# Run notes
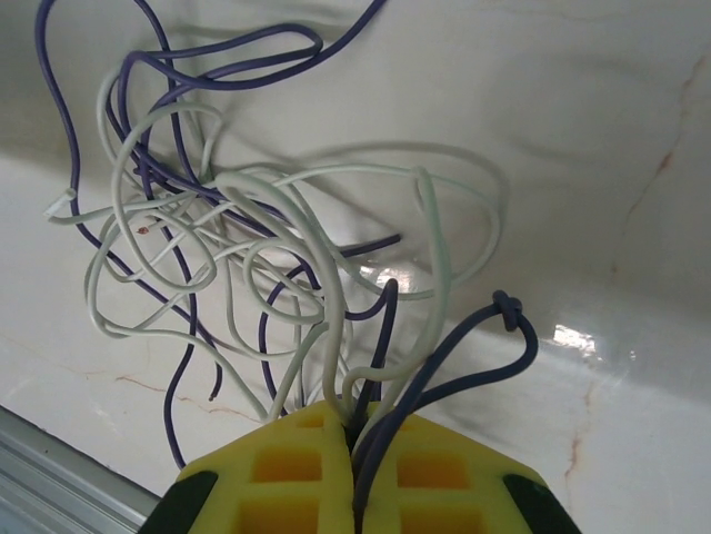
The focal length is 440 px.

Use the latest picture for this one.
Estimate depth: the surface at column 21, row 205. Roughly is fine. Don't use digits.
sixteen centimetres
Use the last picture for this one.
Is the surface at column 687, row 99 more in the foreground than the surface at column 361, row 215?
yes
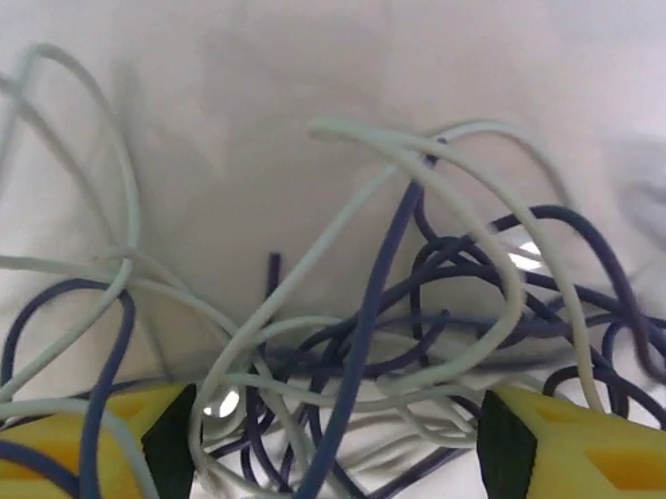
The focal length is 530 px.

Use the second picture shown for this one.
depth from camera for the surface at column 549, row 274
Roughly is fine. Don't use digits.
ten centimetres
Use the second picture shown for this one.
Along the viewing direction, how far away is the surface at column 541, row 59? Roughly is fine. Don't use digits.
nine centimetres
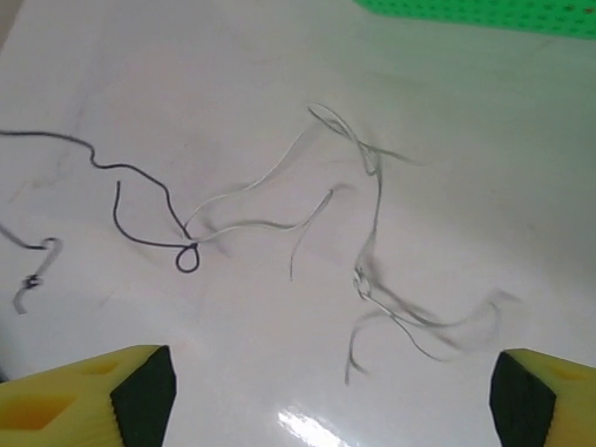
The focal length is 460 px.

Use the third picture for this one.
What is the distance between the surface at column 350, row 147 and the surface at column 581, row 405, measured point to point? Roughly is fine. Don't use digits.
twenty centimetres
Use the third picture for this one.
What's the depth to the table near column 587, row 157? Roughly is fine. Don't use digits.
nineteen centimetres
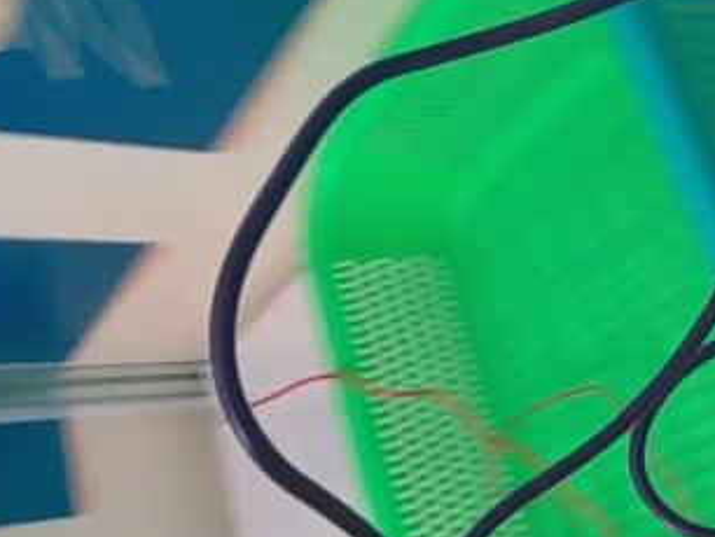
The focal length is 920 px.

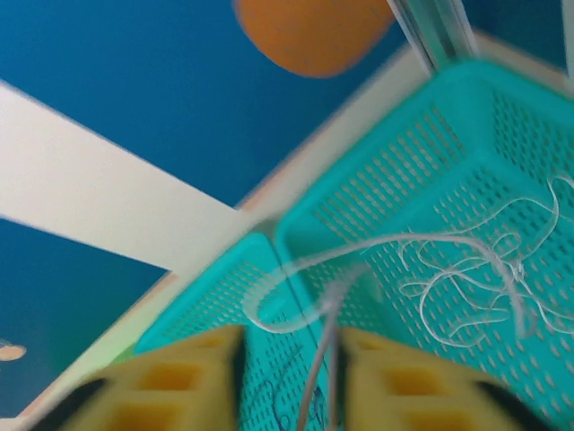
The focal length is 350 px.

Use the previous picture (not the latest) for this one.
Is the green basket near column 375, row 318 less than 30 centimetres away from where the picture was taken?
no
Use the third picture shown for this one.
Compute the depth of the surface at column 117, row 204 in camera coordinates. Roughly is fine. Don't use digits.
thirty-five centimetres
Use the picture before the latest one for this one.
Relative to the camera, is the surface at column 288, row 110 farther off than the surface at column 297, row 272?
no
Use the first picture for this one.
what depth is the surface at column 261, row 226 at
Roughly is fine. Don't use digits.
thirteen centimetres
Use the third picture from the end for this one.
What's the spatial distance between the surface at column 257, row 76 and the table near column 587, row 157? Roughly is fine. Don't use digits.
twenty centimetres
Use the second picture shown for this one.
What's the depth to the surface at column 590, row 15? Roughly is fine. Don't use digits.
nine centimetres
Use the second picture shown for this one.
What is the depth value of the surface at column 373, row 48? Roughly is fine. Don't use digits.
nine centimetres
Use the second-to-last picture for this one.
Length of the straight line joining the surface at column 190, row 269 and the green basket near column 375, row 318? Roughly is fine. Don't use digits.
twenty-five centimetres
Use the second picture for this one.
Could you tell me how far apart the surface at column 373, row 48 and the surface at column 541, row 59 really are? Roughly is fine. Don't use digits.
three centimetres
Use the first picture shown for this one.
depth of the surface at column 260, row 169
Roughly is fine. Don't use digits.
twelve centimetres
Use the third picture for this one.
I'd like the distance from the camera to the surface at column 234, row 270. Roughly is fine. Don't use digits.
twenty-eight centimetres
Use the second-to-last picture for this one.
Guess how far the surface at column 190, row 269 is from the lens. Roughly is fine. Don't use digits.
seventy-five centimetres
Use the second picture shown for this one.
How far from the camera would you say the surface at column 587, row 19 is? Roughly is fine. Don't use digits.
nine centimetres
